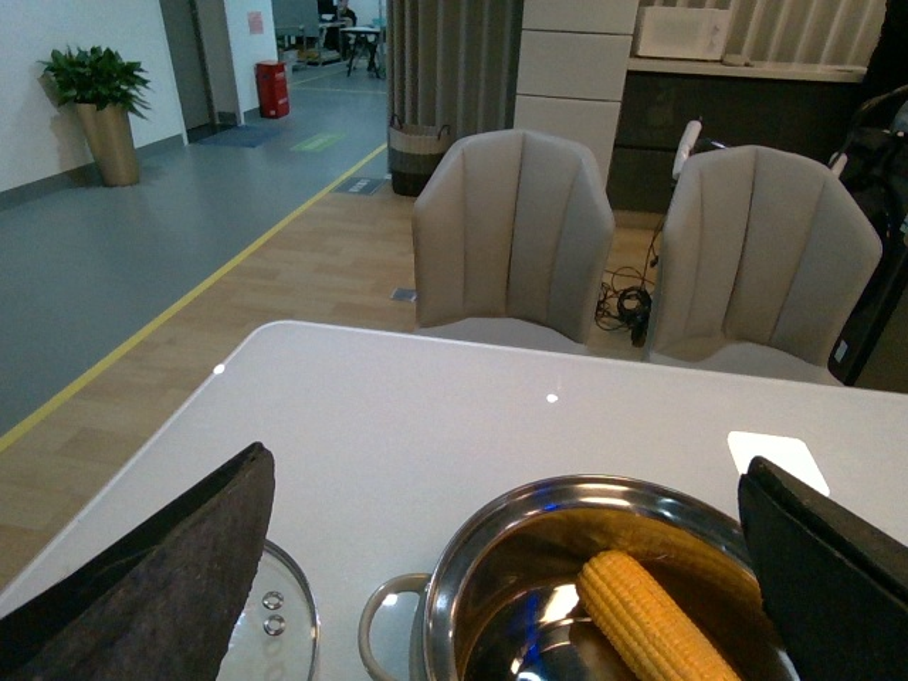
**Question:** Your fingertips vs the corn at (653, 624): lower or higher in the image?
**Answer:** Higher

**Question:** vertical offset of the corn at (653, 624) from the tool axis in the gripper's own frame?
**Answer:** Down 0.265 meters

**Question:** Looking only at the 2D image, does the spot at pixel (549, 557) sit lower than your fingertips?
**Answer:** Yes

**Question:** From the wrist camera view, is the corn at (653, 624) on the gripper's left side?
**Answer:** No

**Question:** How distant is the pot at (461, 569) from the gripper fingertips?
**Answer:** Roughly 0.271 meters

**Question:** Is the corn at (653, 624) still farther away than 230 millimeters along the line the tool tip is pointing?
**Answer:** No

